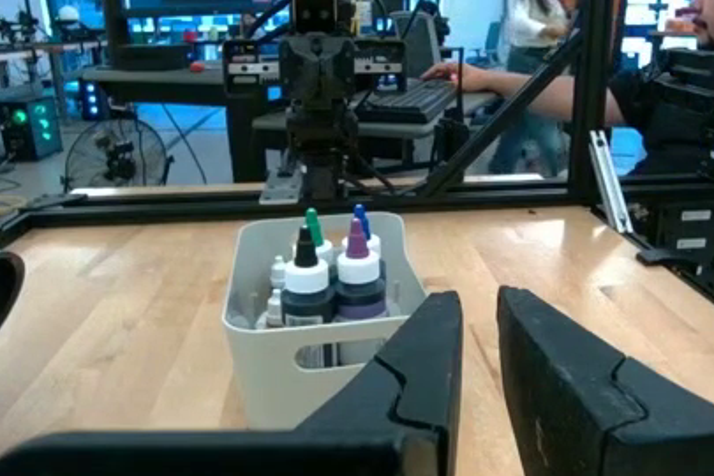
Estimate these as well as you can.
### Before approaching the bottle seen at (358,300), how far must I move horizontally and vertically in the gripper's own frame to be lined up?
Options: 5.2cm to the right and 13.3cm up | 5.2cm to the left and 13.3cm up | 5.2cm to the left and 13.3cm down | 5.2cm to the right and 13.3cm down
5.2cm to the left and 13.3cm down

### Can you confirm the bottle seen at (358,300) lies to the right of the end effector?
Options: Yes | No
No

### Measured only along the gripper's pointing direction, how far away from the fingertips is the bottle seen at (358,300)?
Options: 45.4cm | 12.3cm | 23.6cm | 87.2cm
23.6cm

